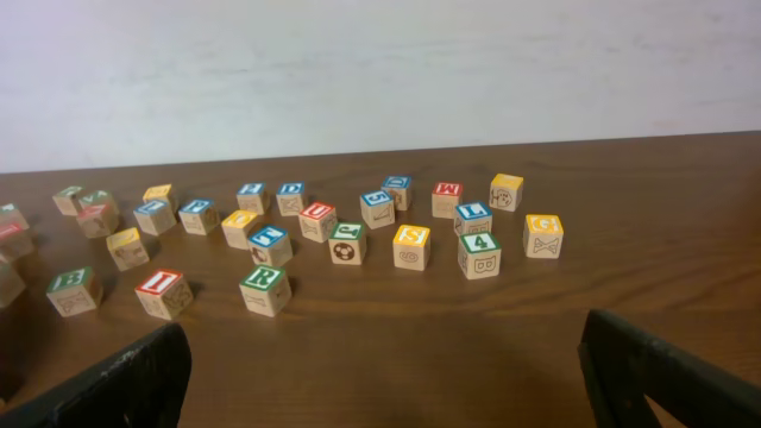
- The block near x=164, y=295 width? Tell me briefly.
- Best guess: 1.6 inches.
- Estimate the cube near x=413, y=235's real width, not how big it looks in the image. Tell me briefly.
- Just about 1.4 inches.
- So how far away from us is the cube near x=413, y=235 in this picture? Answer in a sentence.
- Its depth is about 14.3 inches.
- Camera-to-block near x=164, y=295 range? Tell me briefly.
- About 12.9 inches.
